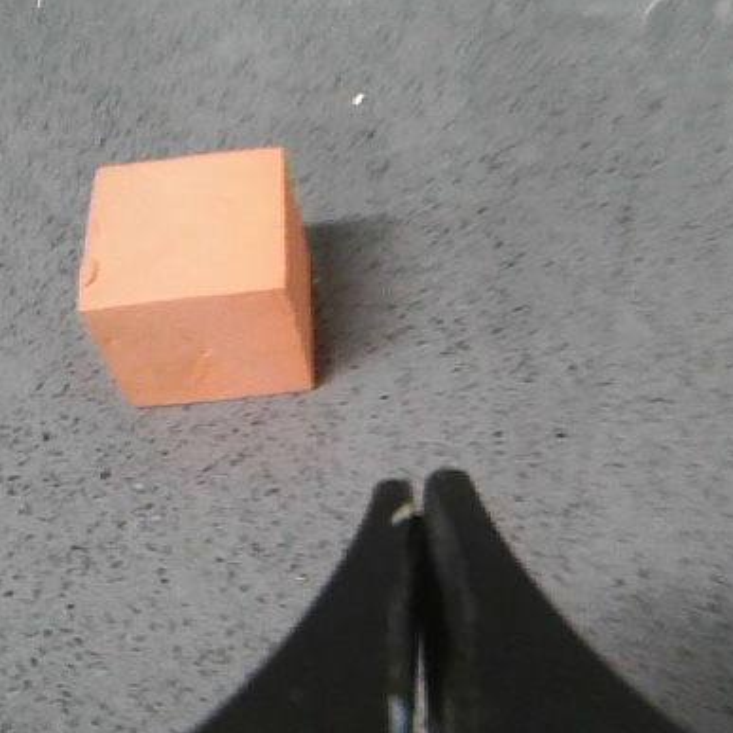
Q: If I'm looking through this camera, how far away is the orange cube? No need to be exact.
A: 28 centimetres
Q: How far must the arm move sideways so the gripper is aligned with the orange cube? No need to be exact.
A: left by 7 centimetres
